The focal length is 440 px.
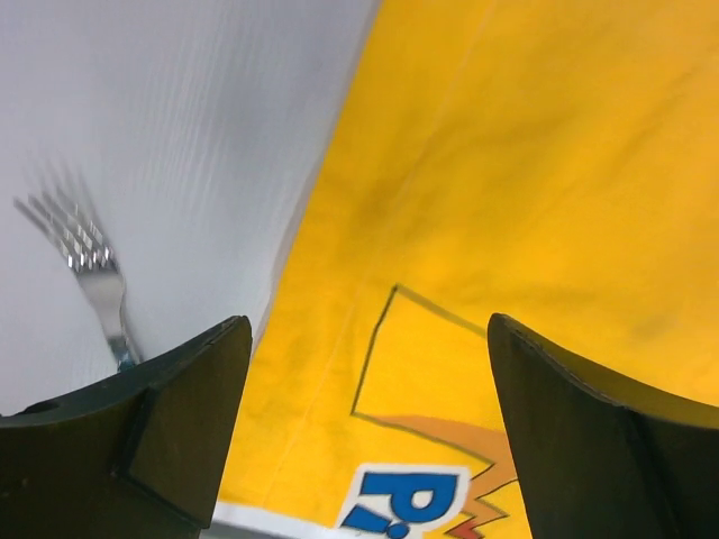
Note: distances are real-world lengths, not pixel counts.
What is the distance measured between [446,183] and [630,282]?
118mm

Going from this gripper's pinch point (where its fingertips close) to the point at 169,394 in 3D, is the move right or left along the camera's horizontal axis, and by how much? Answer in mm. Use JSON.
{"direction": "left", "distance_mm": 42}

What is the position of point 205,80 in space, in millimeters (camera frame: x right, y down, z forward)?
(-71, -84, 192)

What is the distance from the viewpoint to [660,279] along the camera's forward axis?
235mm

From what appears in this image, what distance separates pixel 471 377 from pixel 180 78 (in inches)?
8.56

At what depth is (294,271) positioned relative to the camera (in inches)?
9.04

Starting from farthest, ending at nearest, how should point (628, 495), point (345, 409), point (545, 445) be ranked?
point (345, 409) → point (545, 445) → point (628, 495)

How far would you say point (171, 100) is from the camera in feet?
0.642

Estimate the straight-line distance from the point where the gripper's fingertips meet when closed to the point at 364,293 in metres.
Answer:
0.086

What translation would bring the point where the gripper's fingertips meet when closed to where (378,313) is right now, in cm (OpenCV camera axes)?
(0.6, 0.5, 9.1)

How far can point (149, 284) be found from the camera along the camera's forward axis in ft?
0.760

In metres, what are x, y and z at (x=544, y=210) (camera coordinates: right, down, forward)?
(0.090, -0.030, 0.219)

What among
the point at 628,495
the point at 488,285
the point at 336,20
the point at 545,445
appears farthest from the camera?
the point at 488,285

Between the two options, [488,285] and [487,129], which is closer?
[487,129]

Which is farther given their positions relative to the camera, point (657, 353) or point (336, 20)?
point (657, 353)

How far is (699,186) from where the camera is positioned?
216 millimetres

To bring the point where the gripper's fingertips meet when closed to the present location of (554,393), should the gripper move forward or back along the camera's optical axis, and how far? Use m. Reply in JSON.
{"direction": "back", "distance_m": 0.054}

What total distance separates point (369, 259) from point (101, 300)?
146 mm

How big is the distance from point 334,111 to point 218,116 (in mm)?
53

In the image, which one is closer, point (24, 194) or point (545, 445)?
point (545, 445)

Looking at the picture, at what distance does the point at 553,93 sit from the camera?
0.647 ft

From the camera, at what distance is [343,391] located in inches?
10.28

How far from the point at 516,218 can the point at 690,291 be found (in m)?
0.111

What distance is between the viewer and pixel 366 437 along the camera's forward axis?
0.906 ft

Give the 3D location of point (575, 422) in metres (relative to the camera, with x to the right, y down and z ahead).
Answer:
(0.041, 0.030, 0.086)

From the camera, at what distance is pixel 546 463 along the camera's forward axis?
101 millimetres

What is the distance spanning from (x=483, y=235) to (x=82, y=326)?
0.223 m
